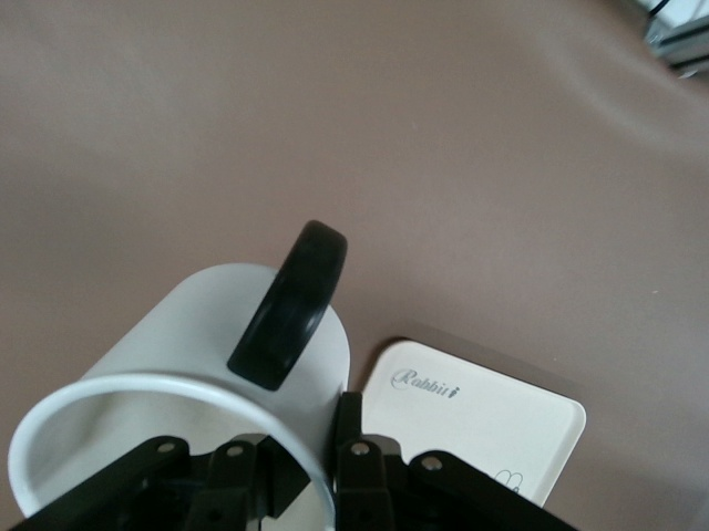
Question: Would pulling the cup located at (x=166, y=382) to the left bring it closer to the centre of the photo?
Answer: no

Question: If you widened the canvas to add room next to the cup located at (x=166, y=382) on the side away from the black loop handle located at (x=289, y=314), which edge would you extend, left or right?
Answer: left

